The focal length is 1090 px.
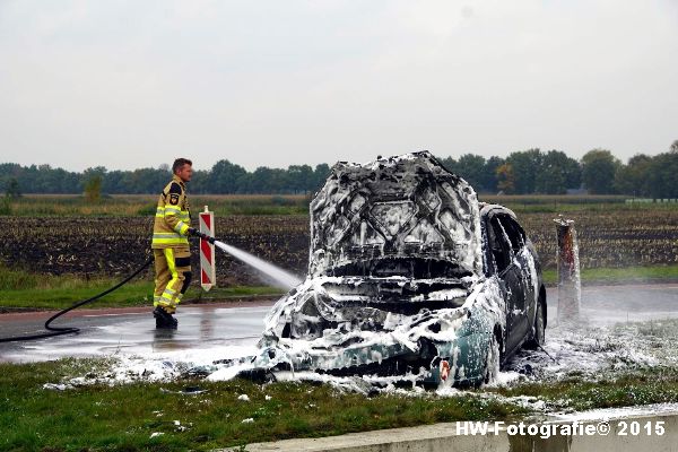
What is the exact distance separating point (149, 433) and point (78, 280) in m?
15.5

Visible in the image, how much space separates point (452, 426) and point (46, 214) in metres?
52.0

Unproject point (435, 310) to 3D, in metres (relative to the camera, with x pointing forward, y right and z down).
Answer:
(9.30, 0.83, 0.72)

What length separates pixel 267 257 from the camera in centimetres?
3002

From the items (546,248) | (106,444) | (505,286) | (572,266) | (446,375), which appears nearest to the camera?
(106,444)

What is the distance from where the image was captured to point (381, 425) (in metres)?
6.75

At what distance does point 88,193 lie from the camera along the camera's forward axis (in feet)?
232

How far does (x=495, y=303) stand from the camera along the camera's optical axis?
30.7 feet

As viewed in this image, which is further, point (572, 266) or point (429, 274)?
point (572, 266)

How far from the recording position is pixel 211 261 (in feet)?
60.8

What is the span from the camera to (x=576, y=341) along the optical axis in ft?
39.2

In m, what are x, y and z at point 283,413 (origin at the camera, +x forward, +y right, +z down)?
(7.15, -0.37, 1.23)

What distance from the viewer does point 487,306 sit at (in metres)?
9.11

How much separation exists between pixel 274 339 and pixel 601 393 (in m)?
2.82

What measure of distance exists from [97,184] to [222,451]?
6658 cm

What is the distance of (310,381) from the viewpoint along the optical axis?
8.53m

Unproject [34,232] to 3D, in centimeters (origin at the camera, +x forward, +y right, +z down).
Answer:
(4138, -1158, 24)

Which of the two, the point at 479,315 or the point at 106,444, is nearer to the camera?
the point at 106,444

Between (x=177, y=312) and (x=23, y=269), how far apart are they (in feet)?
35.8

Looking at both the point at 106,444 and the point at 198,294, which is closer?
the point at 106,444

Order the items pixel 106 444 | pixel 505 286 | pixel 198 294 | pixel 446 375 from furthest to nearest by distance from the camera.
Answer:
pixel 198 294, pixel 505 286, pixel 446 375, pixel 106 444

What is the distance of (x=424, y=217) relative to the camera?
10.3m

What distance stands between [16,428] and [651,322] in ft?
31.4
